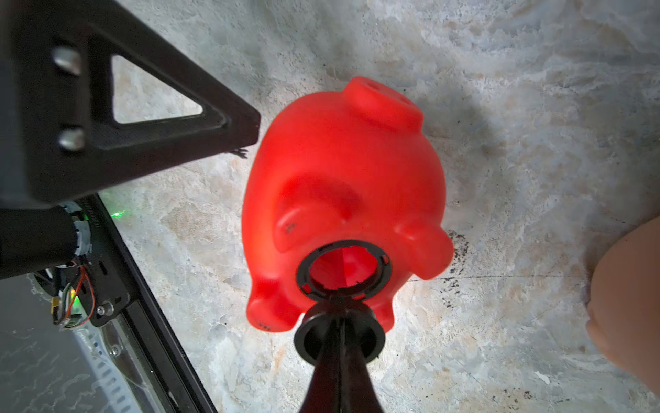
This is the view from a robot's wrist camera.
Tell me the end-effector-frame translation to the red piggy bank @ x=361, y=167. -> 0.9 cm to the right, then 6.1 cm up, then 2.0 cm forward
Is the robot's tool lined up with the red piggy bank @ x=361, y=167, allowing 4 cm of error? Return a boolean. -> False
